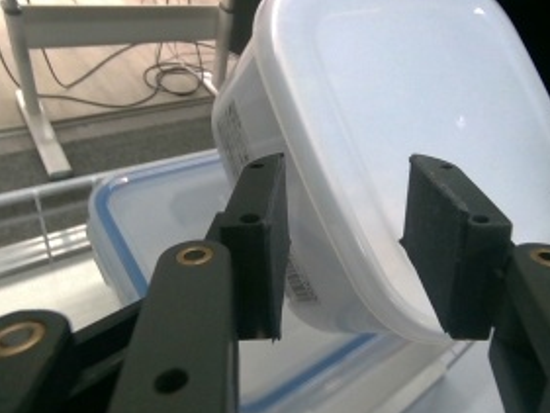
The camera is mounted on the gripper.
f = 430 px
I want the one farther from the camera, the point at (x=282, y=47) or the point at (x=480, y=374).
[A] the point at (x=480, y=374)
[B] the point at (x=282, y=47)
A
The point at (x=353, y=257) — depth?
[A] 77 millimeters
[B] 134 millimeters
B
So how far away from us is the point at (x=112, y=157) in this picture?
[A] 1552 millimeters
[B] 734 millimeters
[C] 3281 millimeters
A
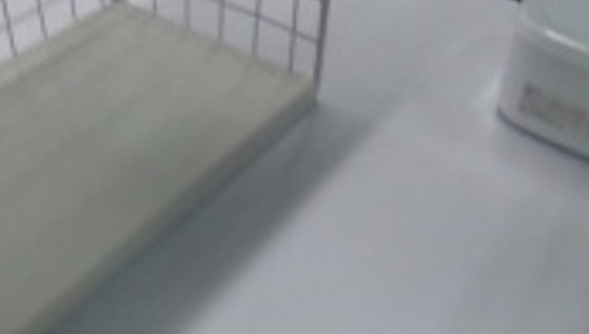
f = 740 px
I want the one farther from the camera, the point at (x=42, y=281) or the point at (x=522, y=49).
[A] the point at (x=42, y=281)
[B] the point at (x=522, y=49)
B
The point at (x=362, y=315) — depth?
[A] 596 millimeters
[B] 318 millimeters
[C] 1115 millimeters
B
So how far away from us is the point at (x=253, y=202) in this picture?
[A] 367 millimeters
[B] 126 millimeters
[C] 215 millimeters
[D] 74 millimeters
A
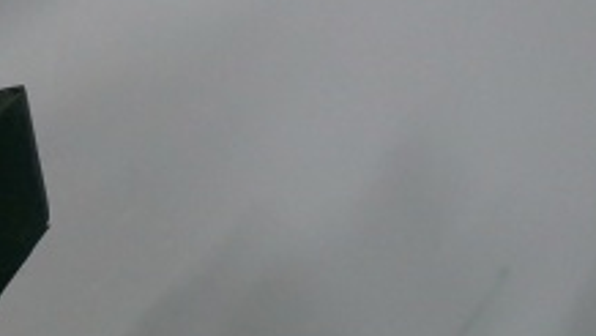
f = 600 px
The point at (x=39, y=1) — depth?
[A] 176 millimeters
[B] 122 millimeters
A
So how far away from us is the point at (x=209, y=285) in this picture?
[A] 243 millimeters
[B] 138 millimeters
B
